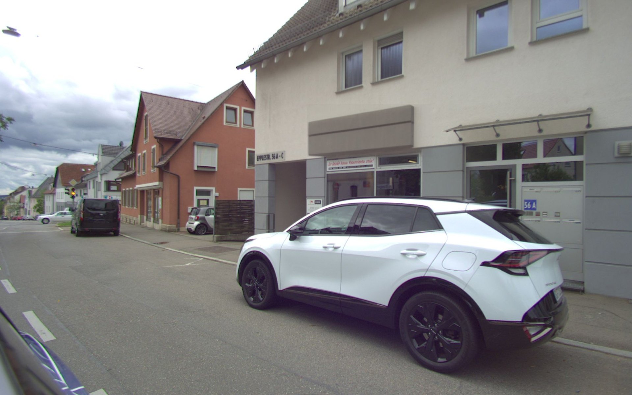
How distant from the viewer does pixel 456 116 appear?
23.2 feet

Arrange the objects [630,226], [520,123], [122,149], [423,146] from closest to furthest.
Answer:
[630,226] → [520,123] → [423,146] → [122,149]

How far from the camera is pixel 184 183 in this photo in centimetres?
2015

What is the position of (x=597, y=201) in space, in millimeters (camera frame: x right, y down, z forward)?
(4853, 93, 5568)

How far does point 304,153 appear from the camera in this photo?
10004 mm

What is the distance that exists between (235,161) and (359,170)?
1503cm

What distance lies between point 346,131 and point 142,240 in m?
11.4

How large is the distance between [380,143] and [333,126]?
5.28 ft

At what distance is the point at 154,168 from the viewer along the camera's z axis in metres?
21.8

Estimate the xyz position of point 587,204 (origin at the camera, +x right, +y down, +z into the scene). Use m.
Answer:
(4.86, 0.14, 5.76)

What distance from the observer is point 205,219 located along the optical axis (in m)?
18.0

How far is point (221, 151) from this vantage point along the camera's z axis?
21.6 meters

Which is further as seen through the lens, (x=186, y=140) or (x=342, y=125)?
(x=186, y=140)

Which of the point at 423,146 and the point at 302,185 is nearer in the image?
the point at 423,146

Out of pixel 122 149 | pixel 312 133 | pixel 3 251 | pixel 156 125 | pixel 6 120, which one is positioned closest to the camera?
pixel 312 133

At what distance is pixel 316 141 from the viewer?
970cm

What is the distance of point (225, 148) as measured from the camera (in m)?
21.8

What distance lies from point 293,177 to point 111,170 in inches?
1598

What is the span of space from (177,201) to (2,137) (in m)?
8.42

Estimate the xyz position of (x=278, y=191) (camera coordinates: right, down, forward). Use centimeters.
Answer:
(-117, -16, 1192)

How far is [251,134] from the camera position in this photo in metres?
23.0

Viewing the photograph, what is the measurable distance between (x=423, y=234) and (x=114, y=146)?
180 ft

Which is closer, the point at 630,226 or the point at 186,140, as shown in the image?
the point at 630,226
